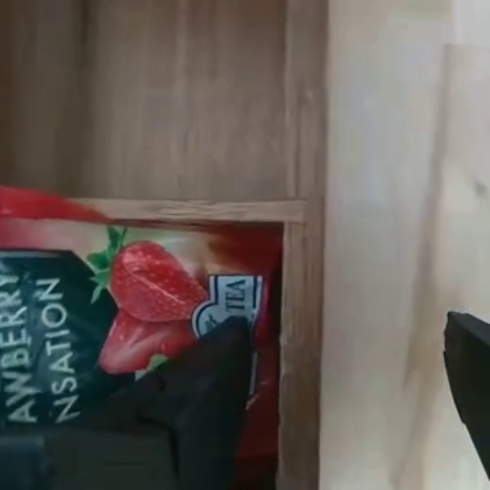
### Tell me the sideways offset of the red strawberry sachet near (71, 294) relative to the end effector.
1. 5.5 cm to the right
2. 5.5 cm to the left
2

